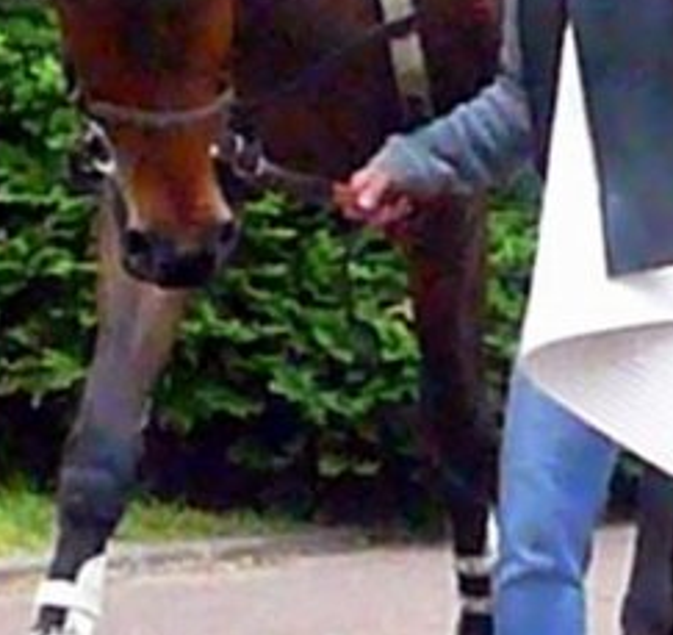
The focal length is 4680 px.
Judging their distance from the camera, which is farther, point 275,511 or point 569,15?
point 275,511

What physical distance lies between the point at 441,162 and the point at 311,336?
3.06 meters

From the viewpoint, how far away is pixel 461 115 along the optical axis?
7208 millimetres

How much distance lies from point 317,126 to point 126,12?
0.75 meters

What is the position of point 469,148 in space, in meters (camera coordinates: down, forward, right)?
(-0.26, 7.17, 0.20)

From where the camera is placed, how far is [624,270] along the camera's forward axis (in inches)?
274

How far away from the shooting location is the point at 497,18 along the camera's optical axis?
7.79 metres

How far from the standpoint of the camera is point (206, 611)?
31.6ft

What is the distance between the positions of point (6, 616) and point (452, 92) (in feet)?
7.26

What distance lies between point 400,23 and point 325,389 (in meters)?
2.70

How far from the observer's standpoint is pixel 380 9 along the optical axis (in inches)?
300

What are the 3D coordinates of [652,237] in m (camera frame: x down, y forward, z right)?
(-0.12, 6.96, 0.47)

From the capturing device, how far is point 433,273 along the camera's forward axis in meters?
7.85

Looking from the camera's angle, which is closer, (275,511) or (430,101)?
(430,101)

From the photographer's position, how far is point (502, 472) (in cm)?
734

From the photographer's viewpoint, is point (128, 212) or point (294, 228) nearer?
point (128, 212)

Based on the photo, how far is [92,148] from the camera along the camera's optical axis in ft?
23.9

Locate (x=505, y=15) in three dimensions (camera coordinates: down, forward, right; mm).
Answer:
(-475, 7348, 266)

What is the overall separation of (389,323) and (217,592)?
0.78 m

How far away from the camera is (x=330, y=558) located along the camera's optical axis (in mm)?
10241

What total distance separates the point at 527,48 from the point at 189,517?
3.53 metres
